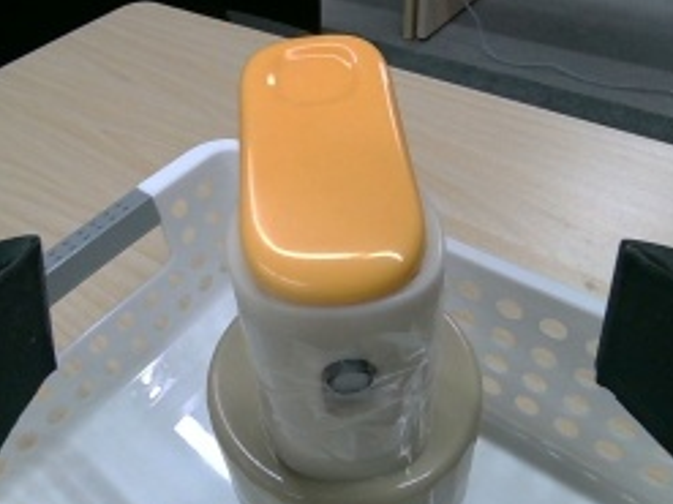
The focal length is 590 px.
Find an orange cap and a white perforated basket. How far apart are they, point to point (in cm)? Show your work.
Orange cap: pixel (328, 200), depth ≈ 8.5 cm
White perforated basket: pixel (107, 472), depth ≈ 23.1 cm
Difference across the image ≈ 12.4 cm
Depth difference = 23.1 − 8.5 = 14.6 cm
Straight-line distance = √(difference across the image² + depth difference²) = √(12.4² + 14.6²) = 19.2 cm
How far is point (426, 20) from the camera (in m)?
1.712
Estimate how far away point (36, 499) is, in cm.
22.6
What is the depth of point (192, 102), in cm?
43.1
